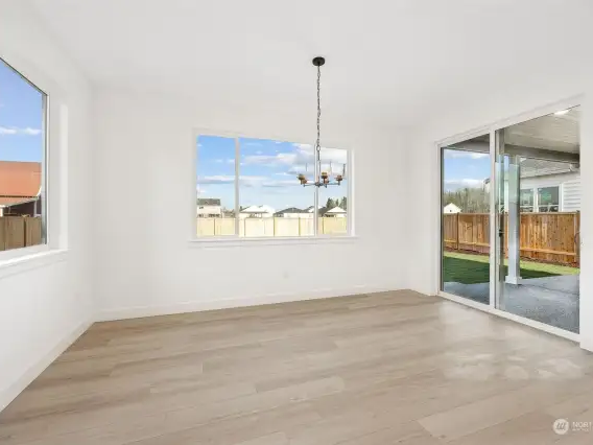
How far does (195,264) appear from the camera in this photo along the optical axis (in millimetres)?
4133

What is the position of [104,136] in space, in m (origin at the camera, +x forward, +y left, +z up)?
(3.74, 2.23, 1.00)

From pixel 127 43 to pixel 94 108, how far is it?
1275 mm

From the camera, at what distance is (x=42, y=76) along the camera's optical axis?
2.66m

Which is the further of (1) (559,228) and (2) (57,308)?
(1) (559,228)

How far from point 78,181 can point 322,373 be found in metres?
3.05

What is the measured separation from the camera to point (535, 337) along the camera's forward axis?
10.5 feet

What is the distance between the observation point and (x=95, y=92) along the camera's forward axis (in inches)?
145

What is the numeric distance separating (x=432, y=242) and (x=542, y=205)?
1.49m

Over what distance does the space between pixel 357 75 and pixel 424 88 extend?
91 centimetres

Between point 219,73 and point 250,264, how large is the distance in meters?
2.38

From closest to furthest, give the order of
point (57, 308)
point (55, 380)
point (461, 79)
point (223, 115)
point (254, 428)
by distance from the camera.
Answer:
1. point (254, 428)
2. point (55, 380)
3. point (57, 308)
4. point (461, 79)
5. point (223, 115)

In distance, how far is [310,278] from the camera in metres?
4.72

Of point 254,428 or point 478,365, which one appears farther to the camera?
point 478,365

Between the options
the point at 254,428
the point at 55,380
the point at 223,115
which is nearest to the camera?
the point at 254,428

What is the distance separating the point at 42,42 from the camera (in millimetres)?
2537

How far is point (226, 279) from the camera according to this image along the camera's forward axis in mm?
4281

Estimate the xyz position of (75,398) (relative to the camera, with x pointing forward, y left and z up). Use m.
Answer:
(2.14, 1.47, -1.17)

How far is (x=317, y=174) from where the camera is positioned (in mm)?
4133

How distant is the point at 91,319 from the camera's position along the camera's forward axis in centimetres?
363

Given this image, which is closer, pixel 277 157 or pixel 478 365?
pixel 478 365

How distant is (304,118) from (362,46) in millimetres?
1823

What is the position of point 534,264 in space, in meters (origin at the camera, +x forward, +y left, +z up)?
(4.14, -3.06, -0.55)
